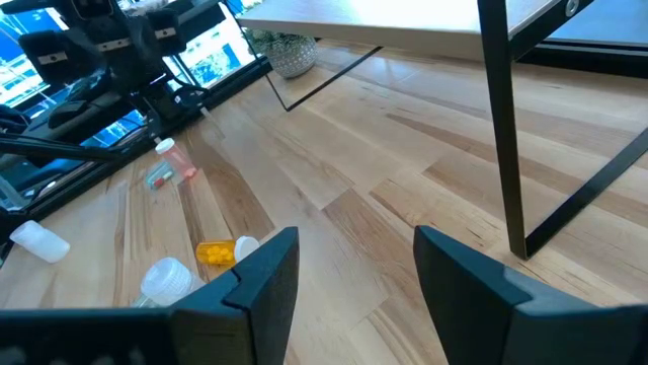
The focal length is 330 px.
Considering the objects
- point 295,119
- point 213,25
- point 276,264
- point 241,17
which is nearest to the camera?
point 276,264

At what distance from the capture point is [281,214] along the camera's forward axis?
335 millimetres

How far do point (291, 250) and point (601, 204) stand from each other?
0.225m

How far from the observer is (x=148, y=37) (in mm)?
457

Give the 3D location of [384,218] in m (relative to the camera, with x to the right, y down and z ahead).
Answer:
(0.046, 0.030, 0.276)

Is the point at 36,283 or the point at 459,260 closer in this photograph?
the point at 459,260

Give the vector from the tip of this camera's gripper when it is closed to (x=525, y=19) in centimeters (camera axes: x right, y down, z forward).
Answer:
(6.2, -7.9, 1.1)

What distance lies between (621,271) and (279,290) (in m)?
0.204

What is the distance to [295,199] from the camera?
34.4 cm

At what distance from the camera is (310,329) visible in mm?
230

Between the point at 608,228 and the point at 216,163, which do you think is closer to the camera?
the point at 608,228

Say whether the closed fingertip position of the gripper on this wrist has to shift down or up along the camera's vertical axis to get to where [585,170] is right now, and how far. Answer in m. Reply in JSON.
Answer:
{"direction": "up", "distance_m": 0.027}

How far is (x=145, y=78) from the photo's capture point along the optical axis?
23.24 inches

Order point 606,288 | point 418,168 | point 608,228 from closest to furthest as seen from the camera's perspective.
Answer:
point 606,288 < point 608,228 < point 418,168

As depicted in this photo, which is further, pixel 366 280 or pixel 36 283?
pixel 36 283

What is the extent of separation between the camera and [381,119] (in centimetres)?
38.7

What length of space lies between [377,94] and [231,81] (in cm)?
40.4

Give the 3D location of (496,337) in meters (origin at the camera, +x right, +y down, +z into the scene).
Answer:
(0.032, 0.030, 0.063)

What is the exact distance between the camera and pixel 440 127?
1.085 feet

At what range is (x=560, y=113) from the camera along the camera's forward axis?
281mm

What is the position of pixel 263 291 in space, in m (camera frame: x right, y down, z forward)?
(-0.013, 0.022, 0.066)

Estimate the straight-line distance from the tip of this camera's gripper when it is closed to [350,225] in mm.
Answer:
177

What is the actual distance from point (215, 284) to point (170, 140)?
486 mm

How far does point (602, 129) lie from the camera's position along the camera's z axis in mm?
252

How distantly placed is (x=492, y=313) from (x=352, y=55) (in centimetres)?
56.7

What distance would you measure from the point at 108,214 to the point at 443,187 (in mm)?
502

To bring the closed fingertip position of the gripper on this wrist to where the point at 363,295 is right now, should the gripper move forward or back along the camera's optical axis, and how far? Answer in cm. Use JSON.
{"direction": "forward", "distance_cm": 12.4}
